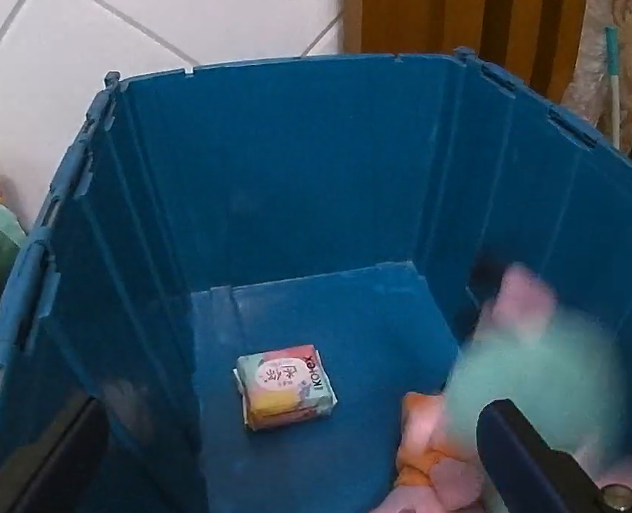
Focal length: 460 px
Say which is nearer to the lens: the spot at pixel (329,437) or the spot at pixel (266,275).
The spot at pixel (329,437)
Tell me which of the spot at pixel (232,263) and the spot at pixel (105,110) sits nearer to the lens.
The spot at pixel (105,110)
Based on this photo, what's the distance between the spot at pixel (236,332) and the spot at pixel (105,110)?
30.4 cm
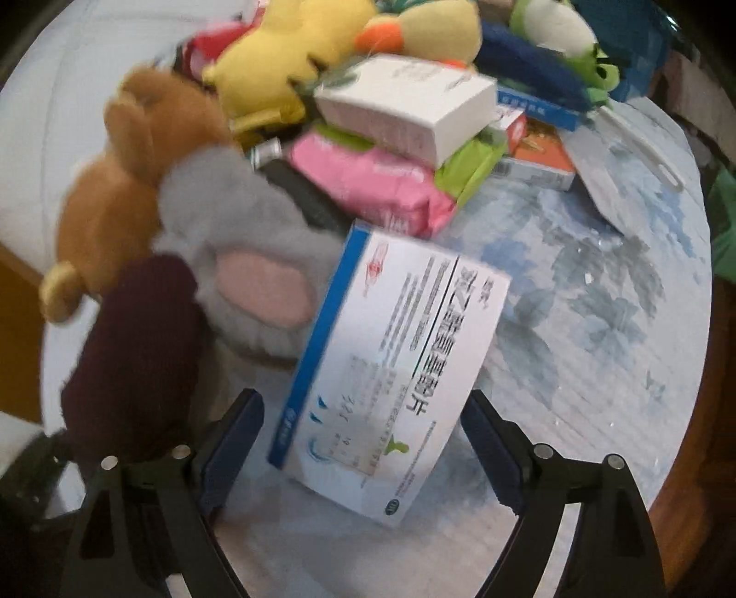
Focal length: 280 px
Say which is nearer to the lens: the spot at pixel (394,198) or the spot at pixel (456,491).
The spot at pixel (456,491)
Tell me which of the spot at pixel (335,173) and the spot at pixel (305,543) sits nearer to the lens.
The spot at pixel (305,543)
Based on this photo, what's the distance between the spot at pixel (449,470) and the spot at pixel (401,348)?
7.1 cm
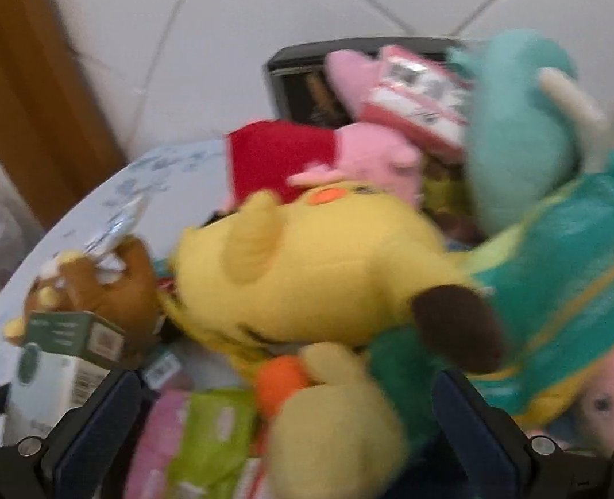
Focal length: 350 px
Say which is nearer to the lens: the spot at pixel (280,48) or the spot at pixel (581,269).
The spot at pixel (581,269)
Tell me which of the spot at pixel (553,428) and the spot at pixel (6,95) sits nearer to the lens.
The spot at pixel (553,428)
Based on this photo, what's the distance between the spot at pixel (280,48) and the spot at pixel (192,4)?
19.0 cm
